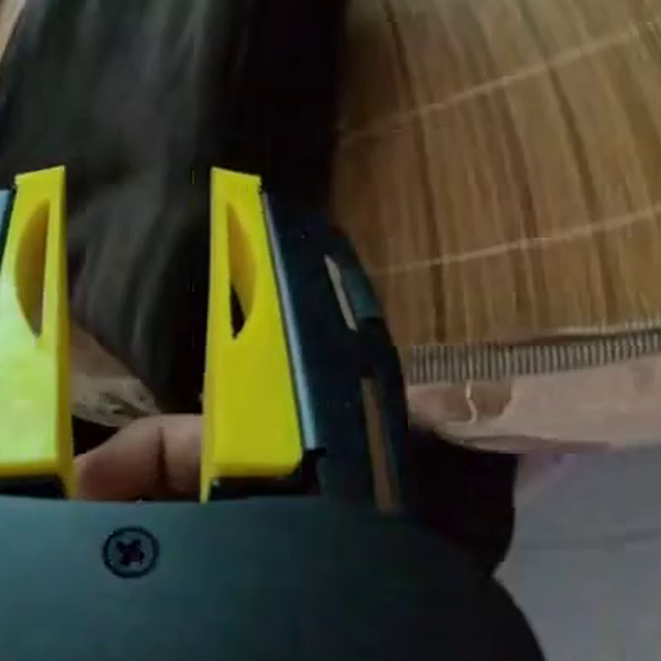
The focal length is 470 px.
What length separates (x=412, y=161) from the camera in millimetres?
228

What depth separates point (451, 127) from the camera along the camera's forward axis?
8.59 inches

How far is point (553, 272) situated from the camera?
0.19 metres

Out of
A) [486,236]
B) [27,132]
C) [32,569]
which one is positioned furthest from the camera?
[27,132]

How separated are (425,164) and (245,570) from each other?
8.20 inches

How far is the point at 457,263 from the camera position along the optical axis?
0.701 feet

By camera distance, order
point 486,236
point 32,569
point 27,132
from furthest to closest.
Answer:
point 27,132 → point 486,236 → point 32,569

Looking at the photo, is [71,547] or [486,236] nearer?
[71,547]

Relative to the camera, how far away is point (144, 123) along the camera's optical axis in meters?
0.22

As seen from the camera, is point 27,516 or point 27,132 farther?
point 27,132

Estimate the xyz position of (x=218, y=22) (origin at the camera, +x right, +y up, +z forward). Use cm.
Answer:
(-4.3, 13.8, 17.9)

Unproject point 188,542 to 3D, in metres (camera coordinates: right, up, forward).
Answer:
(-0.015, -0.026, 0.053)

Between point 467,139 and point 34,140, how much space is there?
30.7 cm

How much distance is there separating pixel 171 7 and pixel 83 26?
110mm

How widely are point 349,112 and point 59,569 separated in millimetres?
254

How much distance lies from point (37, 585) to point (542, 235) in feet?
0.67

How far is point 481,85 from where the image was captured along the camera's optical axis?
0.21 m

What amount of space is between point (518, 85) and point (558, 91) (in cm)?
2.0

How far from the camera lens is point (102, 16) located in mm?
239

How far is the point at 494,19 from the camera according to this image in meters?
0.20

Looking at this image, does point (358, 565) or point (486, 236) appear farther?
point (486, 236)

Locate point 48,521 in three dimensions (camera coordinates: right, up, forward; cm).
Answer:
(-3.1, -2.5, 4.8)

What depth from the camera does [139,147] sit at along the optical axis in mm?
220
